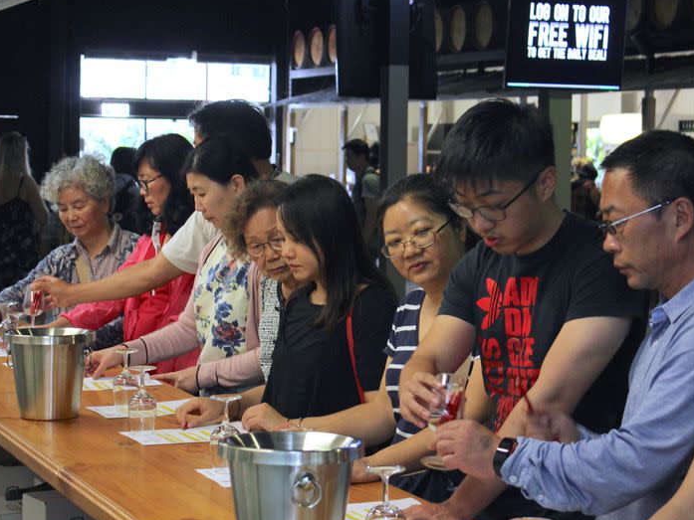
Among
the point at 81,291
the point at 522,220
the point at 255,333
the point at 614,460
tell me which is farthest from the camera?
the point at 81,291

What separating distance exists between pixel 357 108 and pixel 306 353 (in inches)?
534

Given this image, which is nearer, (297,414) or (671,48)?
(297,414)

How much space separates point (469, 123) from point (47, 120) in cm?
1378

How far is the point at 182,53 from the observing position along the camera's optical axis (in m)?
16.5

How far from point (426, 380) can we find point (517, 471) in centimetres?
24

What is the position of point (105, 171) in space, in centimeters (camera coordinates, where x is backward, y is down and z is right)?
(-570, -43, -117)

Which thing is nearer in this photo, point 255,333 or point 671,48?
point 255,333

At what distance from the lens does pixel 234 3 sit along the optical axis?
54.7ft

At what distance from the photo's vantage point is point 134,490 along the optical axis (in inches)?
106

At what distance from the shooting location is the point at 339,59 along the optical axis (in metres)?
6.03

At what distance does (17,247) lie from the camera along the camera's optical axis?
9.59 meters

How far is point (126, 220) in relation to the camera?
9.39m

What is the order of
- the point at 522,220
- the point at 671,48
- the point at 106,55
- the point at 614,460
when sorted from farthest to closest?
the point at 106,55 > the point at 671,48 > the point at 522,220 > the point at 614,460

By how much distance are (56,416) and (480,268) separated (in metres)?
1.53

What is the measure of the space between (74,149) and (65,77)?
0.97 metres

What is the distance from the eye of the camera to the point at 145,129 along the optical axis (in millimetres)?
16409

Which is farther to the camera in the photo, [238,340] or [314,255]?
[238,340]

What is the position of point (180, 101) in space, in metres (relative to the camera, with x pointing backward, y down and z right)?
(-16.58, -2.23, -2.34)

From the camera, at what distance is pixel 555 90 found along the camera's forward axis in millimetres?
8330

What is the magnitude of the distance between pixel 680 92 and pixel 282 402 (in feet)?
26.7

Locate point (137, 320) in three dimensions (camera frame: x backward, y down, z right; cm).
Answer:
(-518, 27, -92)

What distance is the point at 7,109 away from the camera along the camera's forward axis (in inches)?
611
